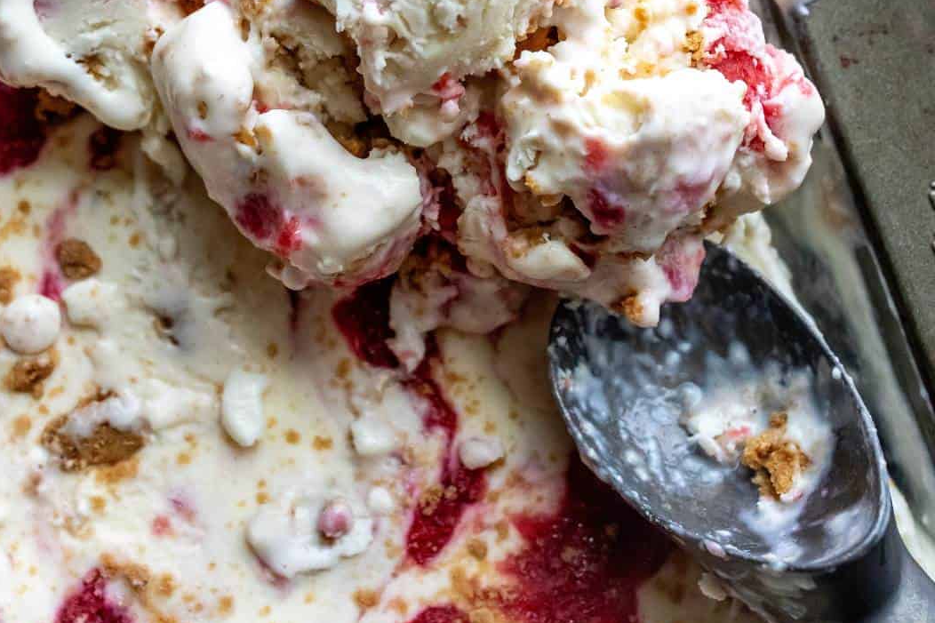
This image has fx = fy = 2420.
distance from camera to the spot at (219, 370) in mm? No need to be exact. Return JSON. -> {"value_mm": 385}
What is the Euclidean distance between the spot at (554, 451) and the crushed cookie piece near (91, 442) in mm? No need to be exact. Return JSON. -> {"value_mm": 73}
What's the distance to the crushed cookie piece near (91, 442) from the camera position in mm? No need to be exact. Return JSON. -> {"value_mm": 380}
